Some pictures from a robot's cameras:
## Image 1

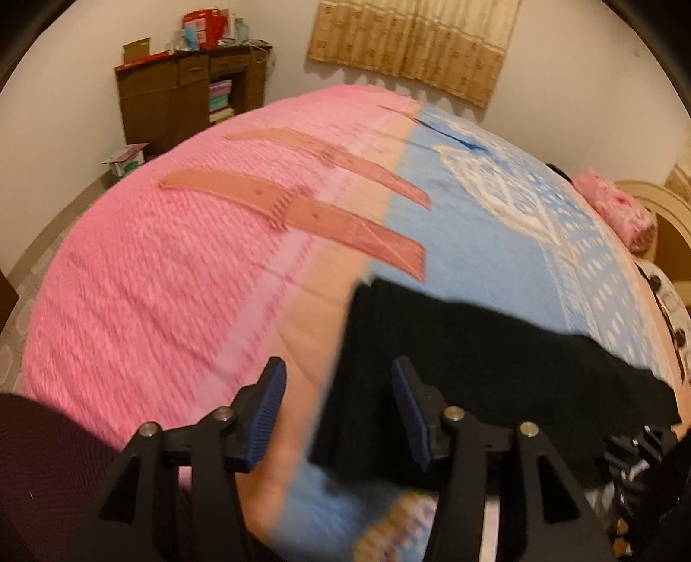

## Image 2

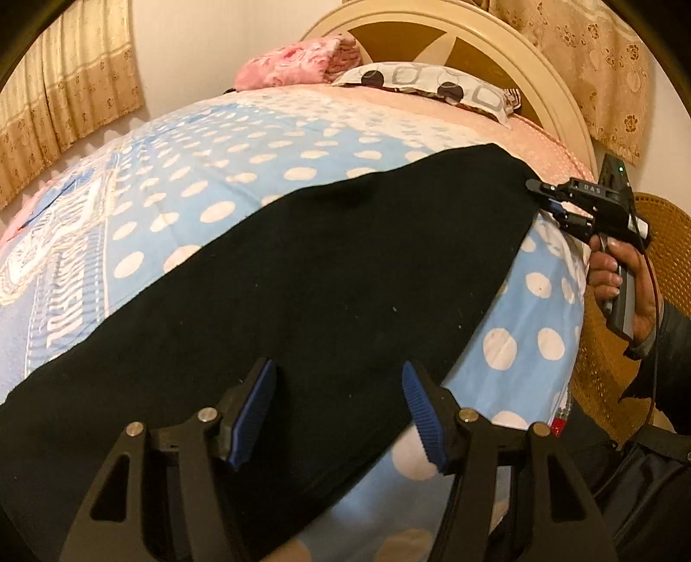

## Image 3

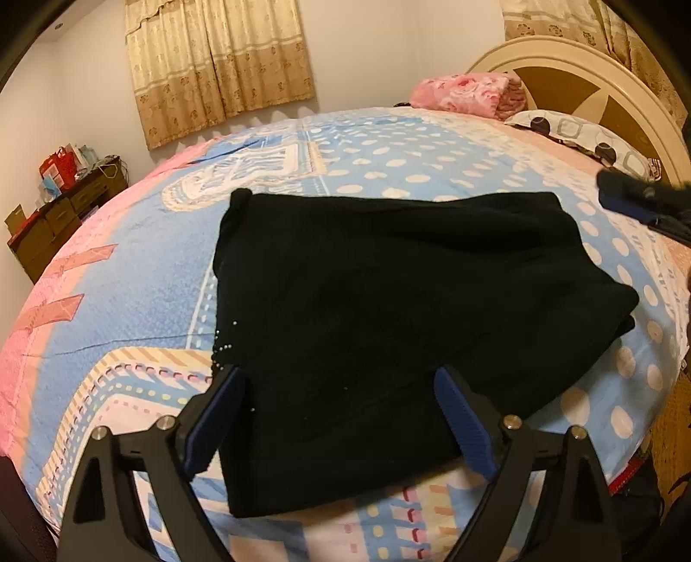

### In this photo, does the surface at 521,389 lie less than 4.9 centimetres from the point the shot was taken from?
no

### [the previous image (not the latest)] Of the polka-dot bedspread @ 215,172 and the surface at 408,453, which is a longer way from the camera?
the polka-dot bedspread @ 215,172

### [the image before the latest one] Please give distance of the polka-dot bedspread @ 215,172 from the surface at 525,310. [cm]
33.0 centimetres

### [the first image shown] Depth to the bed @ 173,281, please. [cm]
15.9 centimetres

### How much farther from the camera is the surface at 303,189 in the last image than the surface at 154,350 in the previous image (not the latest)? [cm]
20.8 centimetres

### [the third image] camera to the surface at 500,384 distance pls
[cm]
10.0 centimetres

